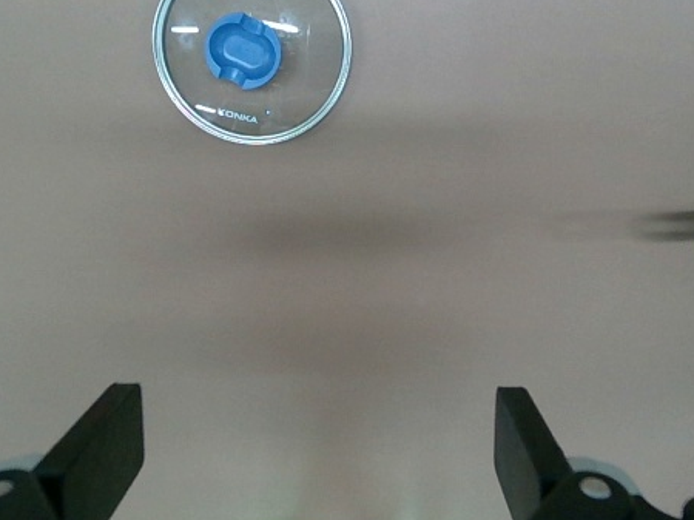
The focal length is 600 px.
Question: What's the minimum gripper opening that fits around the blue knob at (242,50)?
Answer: 62 mm.

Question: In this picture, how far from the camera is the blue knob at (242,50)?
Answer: 480 mm.

